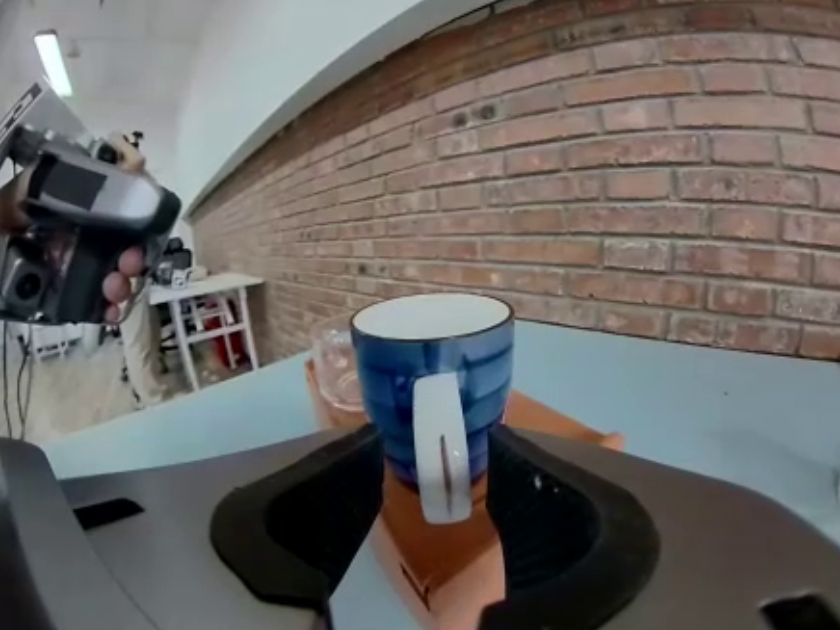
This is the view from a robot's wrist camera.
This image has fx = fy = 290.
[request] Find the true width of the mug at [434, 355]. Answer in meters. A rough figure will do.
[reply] The width of the mug at [434, 355] is 0.06 meters.
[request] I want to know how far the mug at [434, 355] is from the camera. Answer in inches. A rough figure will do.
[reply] The distance from the camera to the mug at [434, 355] is 4 inches.
